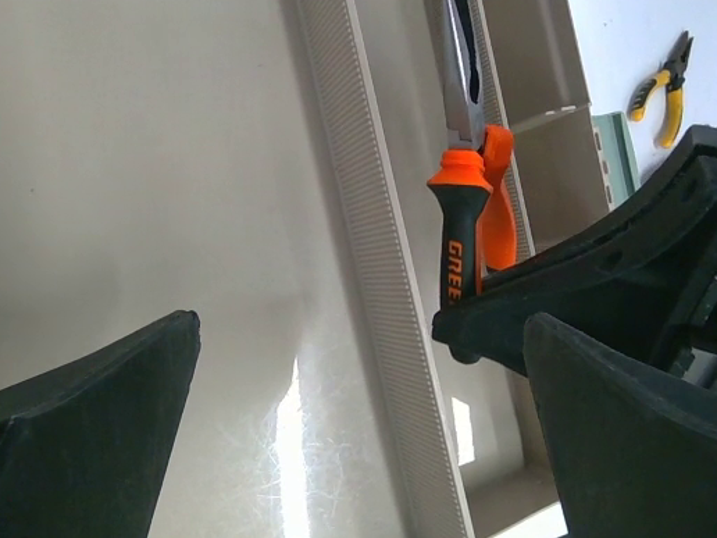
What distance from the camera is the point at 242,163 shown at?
8.59 inches

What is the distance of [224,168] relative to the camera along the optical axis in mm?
215

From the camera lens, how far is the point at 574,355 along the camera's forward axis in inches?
4.43

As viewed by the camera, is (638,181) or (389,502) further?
(638,181)

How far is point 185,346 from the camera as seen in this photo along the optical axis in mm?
143

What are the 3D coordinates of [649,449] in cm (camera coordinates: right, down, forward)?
(4.5, 2.8, 8.2)

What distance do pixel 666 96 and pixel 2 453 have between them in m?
0.710

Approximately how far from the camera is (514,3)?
0.437m

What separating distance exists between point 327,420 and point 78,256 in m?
0.116

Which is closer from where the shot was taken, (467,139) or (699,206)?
(699,206)

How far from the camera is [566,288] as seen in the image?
186 millimetres

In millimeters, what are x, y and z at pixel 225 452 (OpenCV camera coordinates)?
(-51, 71, 211)

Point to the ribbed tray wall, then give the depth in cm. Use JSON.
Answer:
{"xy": [368, 260], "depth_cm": 22.5}

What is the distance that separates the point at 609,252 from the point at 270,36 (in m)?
0.160

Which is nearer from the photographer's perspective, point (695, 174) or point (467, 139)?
point (695, 174)

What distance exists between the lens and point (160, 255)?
0.668ft

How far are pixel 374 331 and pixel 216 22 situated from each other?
0.144 meters

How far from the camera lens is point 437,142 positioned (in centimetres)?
32.2
